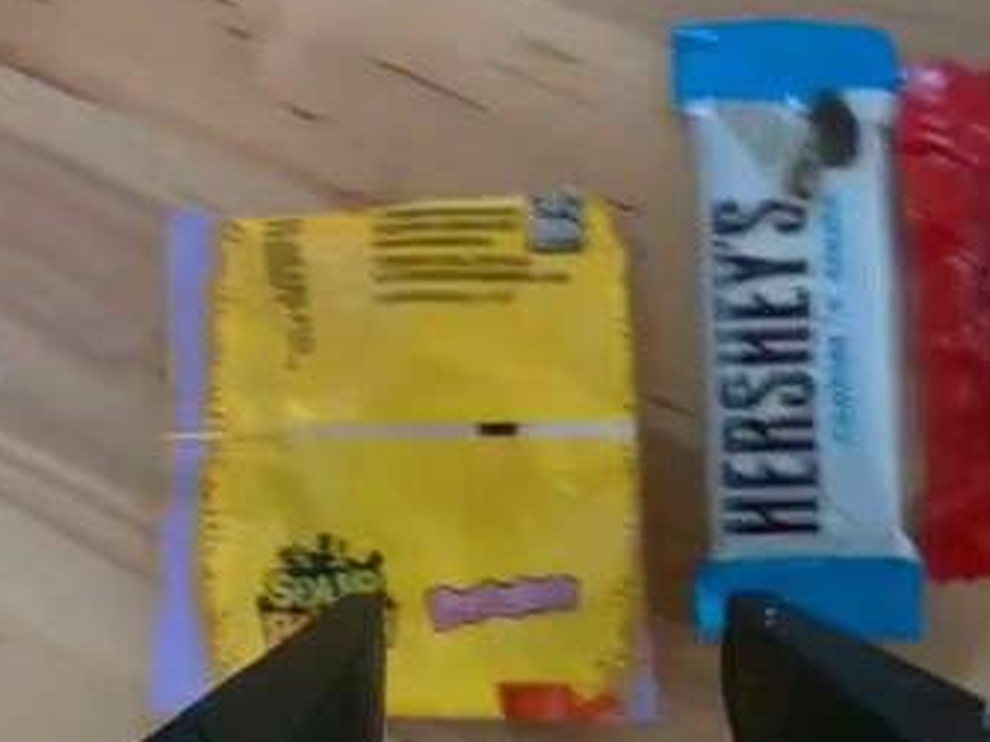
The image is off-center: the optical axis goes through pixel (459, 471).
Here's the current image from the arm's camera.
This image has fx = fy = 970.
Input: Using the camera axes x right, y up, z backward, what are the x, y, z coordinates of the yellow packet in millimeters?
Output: [-10, -5, -153]
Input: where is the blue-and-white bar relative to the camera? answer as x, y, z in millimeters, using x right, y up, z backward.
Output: [49, 22, -146]
